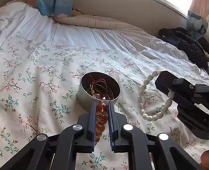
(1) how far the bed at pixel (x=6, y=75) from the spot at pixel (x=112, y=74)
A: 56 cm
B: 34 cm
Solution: B
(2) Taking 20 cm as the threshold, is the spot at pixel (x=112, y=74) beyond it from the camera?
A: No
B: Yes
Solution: B
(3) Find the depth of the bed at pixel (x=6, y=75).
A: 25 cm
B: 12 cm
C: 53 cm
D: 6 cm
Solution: A
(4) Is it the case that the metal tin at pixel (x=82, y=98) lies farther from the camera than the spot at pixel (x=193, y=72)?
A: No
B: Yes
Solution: A
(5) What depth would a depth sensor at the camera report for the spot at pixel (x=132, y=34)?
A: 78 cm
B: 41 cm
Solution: A
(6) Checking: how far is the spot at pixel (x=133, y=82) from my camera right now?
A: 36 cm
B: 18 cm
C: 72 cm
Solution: A
